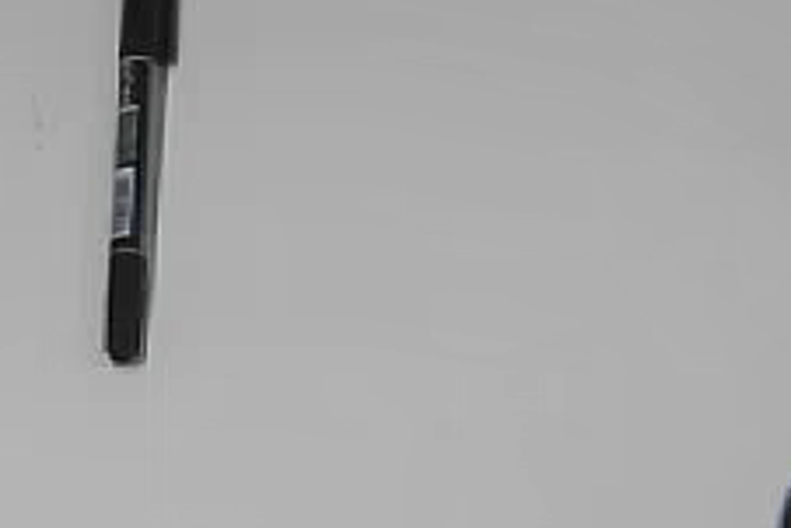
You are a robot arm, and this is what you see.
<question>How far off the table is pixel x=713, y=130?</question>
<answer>0mm</answer>
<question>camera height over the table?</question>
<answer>333mm</answer>
